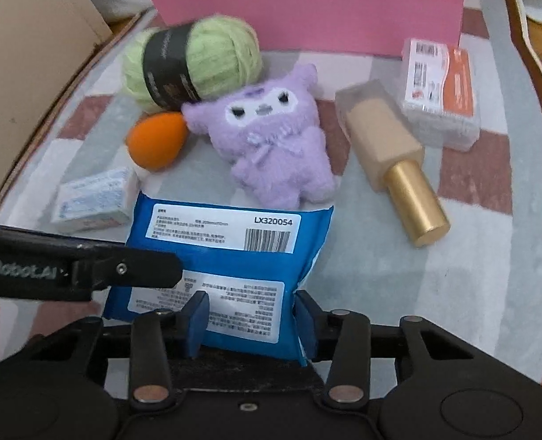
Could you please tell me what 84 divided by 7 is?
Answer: 84 divided by 7 is 12.
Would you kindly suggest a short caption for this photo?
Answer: Gripper reaching towards assorted small items
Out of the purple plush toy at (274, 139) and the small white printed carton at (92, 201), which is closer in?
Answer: The purple plush toy is closer.
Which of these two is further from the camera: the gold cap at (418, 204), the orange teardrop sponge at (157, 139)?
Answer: That would be the orange teardrop sponge.
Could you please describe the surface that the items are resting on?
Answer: The items are resting on a pale grey surface with reddish-brown patches in its pattern.
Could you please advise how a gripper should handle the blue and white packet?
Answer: It would be best to grip the packet gently by its edges and lift it slowly, so that it isn't crushed or torn.
